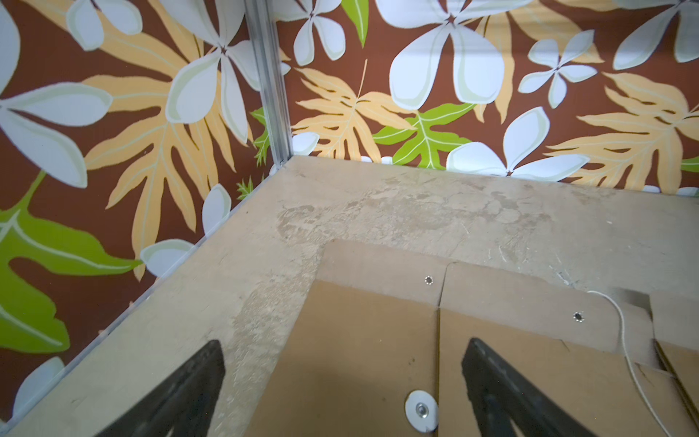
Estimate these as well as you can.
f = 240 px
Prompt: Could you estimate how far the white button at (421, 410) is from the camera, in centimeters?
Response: 17.3 centimetres

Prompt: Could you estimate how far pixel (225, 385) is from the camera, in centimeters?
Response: 19.5 centimetres

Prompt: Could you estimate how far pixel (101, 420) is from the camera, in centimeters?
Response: 18.0 centimetres

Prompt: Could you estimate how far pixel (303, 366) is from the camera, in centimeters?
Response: 19.9 centimetres

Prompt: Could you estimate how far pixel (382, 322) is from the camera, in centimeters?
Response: 22.6 centimetres

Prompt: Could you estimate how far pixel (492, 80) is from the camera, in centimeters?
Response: 40.6 centimetres

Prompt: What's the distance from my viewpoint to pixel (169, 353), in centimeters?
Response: 21.6 centimetres

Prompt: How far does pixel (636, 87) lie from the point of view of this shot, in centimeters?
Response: 36.1 centimetres

